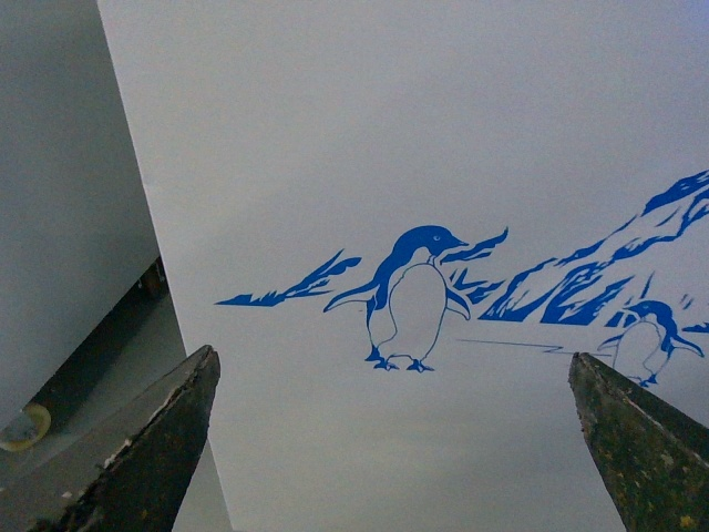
Is the spot at [291, 413] farther from the camera than the fridge @ [388, 132]?
Yes
Depth estimate for the spot at [318, 137], please. Tell me briefly.
I'd estimate 24.2 centimetres.
i need the depth for the spot at [234, 229]
Tell me briefly.
It's about 27.7 centimetres away.
